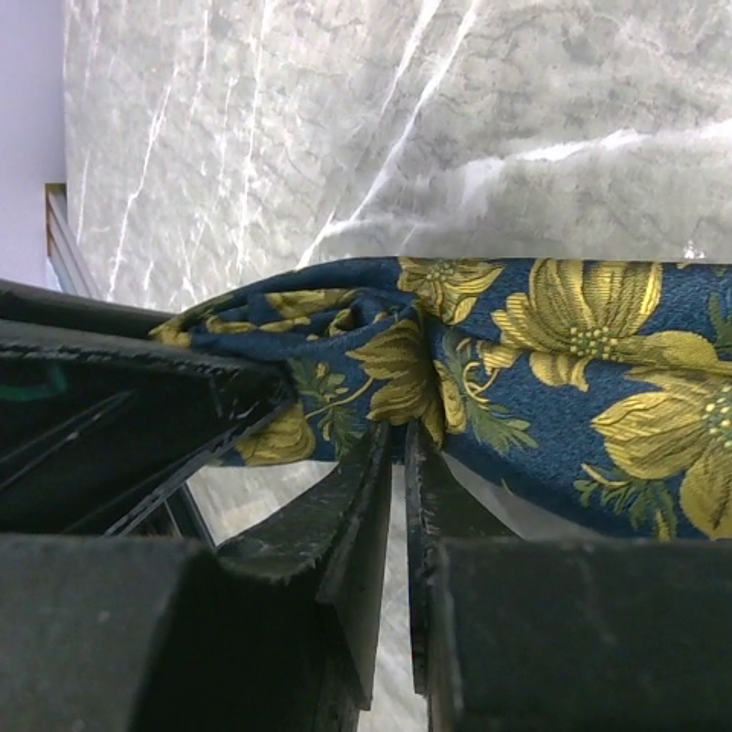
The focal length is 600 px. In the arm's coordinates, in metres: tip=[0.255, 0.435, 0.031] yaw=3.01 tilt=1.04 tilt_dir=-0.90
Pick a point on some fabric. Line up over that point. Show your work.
Fabric: pixel (647, 400)
Where the gripper would land: (399, 437)
Offset right in the image ~ 0.064 m
Offset up in the image ~ 0.025 m
Image right, in the arm's axes = (cos(yaw), sin(yaw)) = (cos(3.01), sin(3.01)) = (-0.991, 0.131)
Image up, in the arm's axes = (-sin(yaw), cos(yaw)) = (-0.131, -0.991)
Move = offset right * image right + offset up * image up = 0.064 * (-0.991, 0.131) + 0.025 * (-0.131, -0.991) = (-0.067, -0.016) m
Target = tip + move = (0.255, 0.435) + (-0.067, -0.016) = (0.188, 0.419) m
Length of the move = sqrt((-0.067)**2 + (-0.016)**2) = 0.069 m
Lined up before moving (within 0.02 m)? 0.069 >= 0.02, so no
